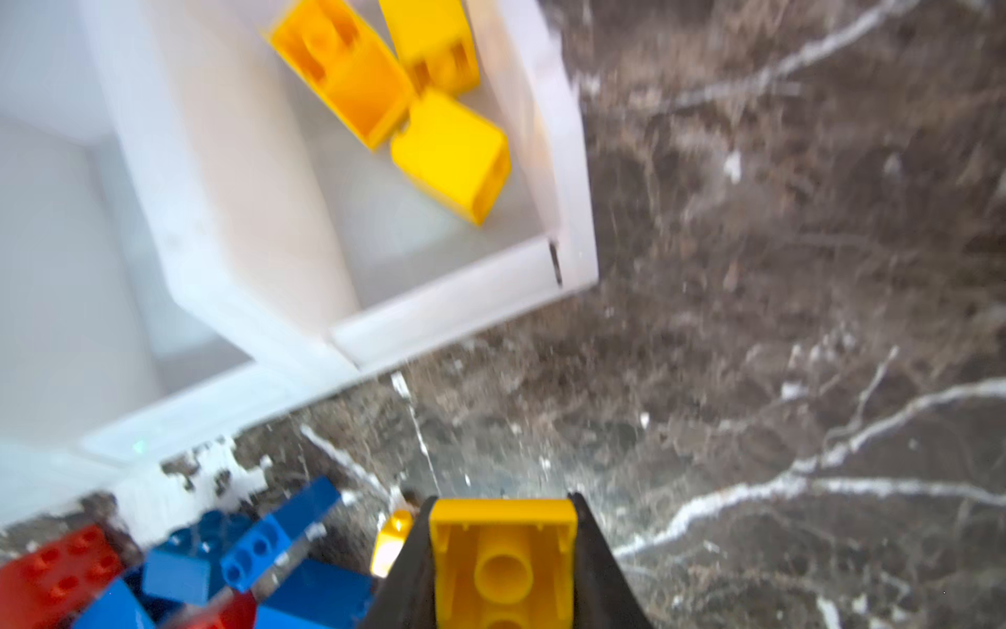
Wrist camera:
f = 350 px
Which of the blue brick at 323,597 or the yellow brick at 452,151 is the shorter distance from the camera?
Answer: the yellow brick
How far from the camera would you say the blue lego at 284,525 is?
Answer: 15 centimeters
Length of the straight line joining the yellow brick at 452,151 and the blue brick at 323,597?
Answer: 20 centimeters
